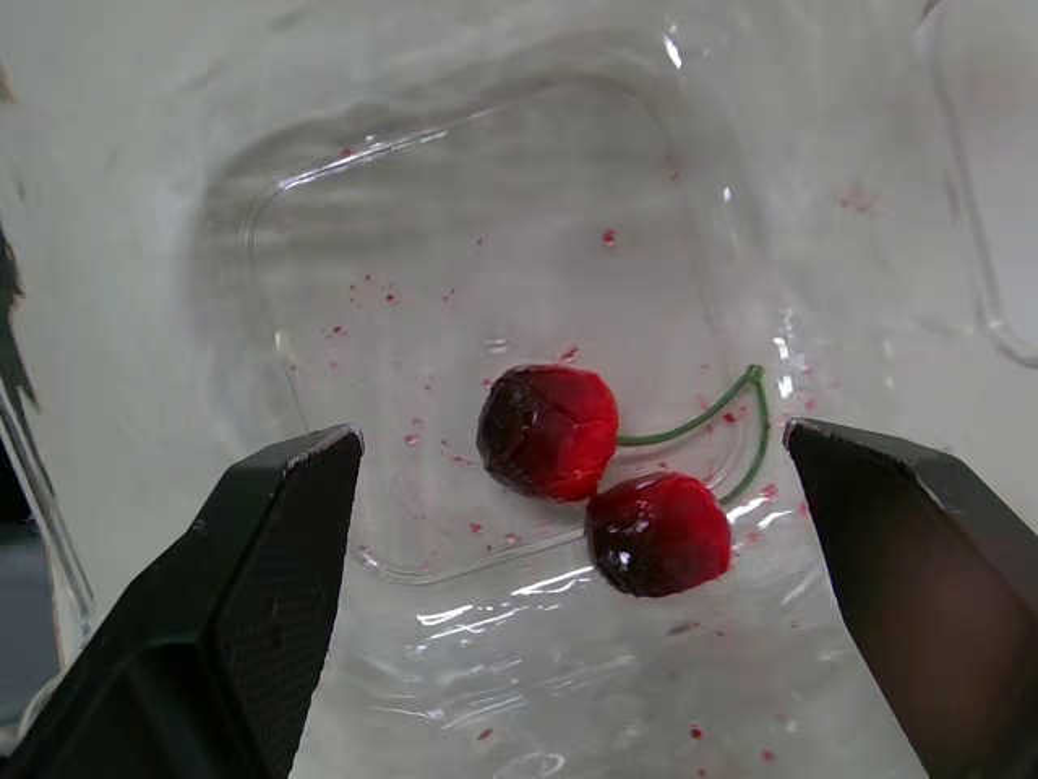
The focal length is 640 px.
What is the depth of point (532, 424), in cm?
13.1
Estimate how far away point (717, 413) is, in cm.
15.1
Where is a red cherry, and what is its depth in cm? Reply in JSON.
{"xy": [657, 531], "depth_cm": 12.9}
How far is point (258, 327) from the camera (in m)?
0.153
